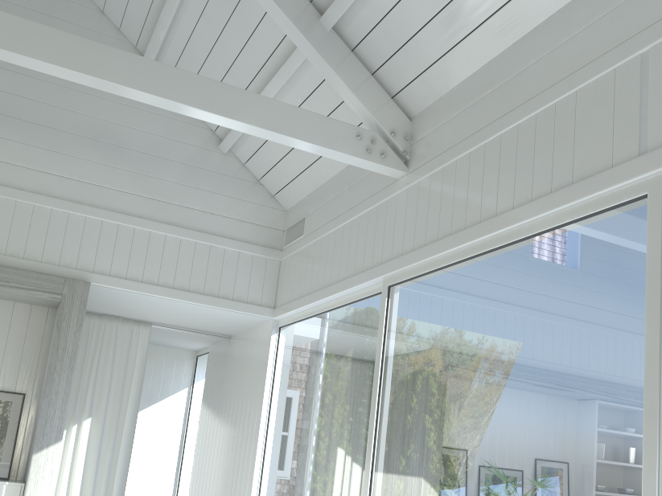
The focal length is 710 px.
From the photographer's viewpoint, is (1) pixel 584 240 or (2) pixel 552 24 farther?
(2) pixel 552 24

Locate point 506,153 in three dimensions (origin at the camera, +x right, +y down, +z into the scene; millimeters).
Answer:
(914, -490, 3755)

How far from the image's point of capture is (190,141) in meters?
6.59

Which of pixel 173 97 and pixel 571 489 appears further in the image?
pixel 173 97

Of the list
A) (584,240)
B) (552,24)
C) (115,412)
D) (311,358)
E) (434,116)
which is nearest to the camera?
(584,240)

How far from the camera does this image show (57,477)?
21.9 ft

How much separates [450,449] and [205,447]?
186 inches

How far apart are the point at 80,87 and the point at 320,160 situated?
221 cm

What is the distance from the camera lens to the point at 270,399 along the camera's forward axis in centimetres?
634

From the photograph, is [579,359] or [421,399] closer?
[579,359]

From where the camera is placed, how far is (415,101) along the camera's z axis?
15.5 feet

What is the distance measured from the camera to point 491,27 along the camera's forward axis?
396 cm

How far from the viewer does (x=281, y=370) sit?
6.28 m

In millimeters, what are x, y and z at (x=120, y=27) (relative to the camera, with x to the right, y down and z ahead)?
(-1875, -1947, 6542)

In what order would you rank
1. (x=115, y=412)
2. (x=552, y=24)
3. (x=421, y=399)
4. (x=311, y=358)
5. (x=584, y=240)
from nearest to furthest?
(x=584, y=240) < (x=552, y=24) < (x=421, y=399) < (x=311, y=358) < (x=115, y=412)

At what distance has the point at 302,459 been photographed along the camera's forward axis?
5.43 m

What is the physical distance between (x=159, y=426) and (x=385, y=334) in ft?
17.3

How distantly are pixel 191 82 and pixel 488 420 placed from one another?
2516mm

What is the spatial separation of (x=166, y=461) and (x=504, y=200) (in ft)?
21.7

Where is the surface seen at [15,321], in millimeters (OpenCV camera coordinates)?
(-2647, 623, 5934)

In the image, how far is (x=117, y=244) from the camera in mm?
6101

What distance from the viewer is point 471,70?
13.9ft

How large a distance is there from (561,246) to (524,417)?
799 millimetres
